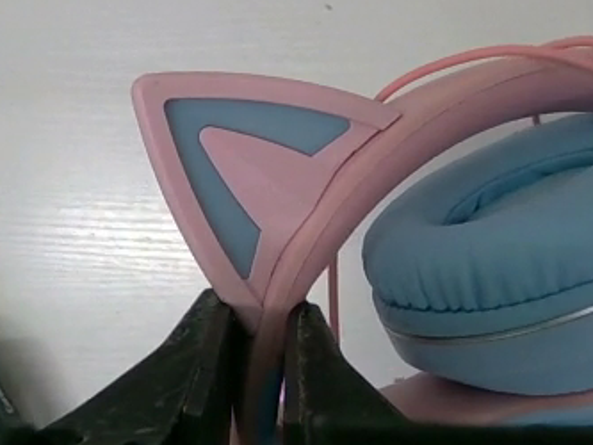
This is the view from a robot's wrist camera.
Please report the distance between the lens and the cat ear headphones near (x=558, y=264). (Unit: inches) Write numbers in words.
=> five inches
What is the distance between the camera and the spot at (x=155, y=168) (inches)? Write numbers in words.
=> five inches
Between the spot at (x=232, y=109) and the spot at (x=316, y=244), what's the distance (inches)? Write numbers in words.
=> one inch
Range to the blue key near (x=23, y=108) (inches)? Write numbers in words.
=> not found
